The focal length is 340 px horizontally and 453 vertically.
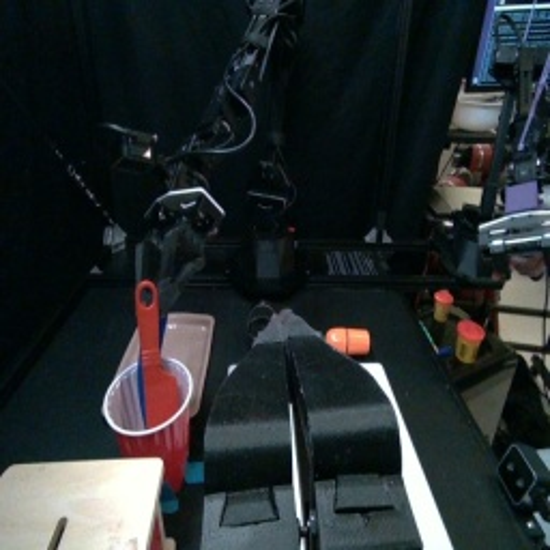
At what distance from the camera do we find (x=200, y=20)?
32.89 inches

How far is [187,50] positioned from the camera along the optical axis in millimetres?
857

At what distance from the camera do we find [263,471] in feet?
0.232

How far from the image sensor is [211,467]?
0.230ft
